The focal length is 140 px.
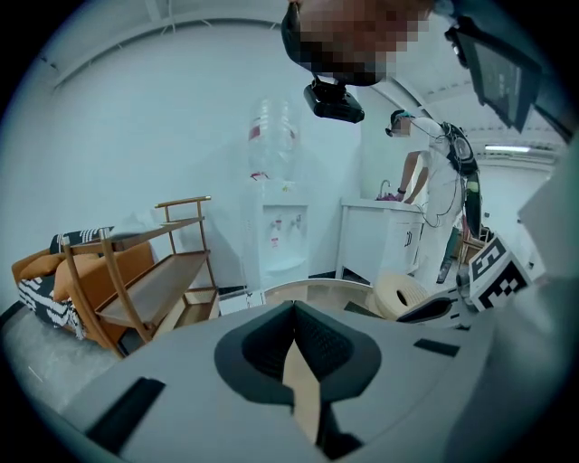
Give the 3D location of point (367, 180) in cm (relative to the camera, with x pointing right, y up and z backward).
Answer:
(82.9, 55.7, -129.2)

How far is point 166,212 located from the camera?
0.713 metres

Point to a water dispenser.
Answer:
(276, 218)

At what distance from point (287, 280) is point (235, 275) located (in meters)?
0.569

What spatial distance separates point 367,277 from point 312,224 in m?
0.619

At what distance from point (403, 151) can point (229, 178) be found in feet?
7.402

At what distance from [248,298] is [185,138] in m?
1.115

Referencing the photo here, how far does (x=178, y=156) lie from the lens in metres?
0.720

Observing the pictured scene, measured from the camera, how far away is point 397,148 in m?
1.399

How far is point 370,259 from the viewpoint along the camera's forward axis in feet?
3.066

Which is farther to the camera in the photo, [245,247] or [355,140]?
[355,140]

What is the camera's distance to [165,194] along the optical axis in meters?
0.744

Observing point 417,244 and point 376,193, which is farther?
point 376,193

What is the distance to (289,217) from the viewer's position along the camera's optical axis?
25.39 inches

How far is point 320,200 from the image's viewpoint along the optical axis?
1106mm

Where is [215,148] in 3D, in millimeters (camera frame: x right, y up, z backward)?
(-515, 582, -791)

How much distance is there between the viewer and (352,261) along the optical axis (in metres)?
1.123

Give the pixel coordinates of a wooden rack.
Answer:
(146, 270)

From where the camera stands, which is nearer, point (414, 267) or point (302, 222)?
point (302, 222)
